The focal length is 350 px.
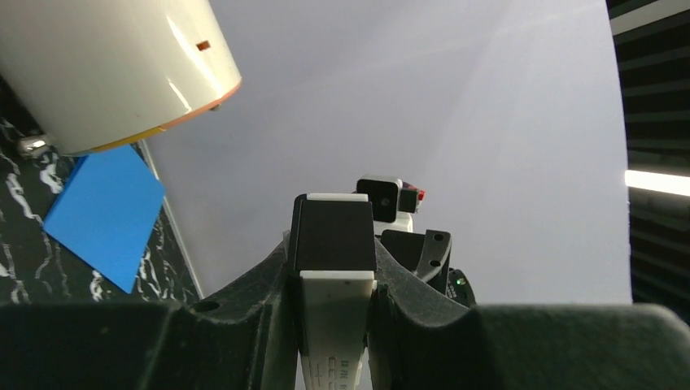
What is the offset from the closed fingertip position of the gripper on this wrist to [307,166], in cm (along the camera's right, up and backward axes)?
(-6.2, 8.4, -59.6)

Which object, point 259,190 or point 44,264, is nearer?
point 44,264

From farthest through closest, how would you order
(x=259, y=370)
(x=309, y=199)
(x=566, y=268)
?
(x=566, y=268) > (x=309, y=199) > (x=259, y=370)

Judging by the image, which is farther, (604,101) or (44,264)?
(604,101)

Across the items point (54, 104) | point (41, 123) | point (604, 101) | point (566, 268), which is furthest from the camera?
point (566, 268)

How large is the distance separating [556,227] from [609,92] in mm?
295

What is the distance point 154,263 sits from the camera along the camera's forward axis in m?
0.596

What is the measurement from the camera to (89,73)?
1.119ft

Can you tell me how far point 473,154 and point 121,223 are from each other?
2.160ft

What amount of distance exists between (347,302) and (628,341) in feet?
0.225

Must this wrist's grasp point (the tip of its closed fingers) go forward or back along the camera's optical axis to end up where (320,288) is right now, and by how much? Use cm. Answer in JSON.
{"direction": "back", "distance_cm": 6.0}

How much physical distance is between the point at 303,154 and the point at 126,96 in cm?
41.1

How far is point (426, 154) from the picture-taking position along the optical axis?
0.737 metres

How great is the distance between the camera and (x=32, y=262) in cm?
37.6

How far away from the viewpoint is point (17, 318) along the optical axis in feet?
0.108

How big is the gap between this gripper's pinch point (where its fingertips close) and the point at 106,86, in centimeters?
33.0

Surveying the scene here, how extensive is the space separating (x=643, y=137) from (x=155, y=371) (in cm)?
315.7

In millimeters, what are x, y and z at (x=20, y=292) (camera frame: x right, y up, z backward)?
(-324, -97, -354)

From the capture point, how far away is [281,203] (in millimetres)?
761

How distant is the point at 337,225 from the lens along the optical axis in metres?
0.098

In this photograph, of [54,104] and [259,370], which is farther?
[54,104]

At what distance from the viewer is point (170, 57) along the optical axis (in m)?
0.360

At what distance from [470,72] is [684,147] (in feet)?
7.005

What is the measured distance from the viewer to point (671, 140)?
6.825ft

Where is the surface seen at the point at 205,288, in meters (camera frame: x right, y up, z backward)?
(-0.304, -0.207, -0.799)

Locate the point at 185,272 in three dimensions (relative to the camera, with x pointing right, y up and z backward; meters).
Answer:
(-0.304, -0.148, -0.697)

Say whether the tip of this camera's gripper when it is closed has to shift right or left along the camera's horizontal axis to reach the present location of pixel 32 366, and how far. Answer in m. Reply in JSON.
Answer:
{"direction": "left", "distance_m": 0.024}
